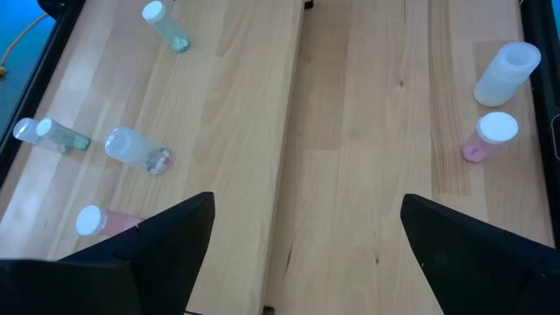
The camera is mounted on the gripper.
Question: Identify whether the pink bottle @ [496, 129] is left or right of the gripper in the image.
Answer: right

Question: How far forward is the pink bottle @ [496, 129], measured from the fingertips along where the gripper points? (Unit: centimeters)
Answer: approx. 12.9 cm

